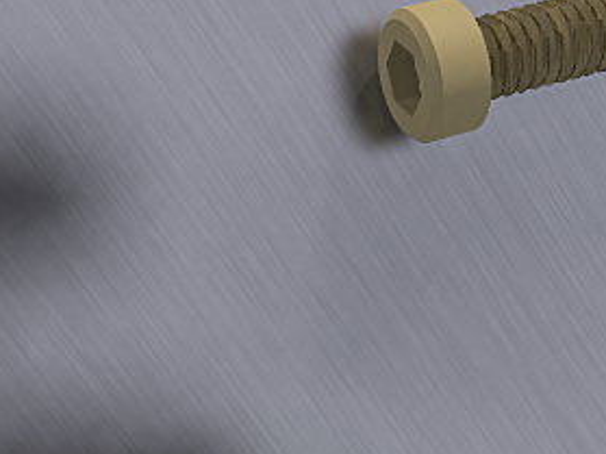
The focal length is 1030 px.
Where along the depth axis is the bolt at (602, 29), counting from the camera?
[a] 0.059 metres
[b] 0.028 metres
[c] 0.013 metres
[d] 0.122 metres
[d]

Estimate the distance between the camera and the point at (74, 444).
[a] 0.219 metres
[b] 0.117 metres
[b]

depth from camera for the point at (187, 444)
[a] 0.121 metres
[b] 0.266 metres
[a]

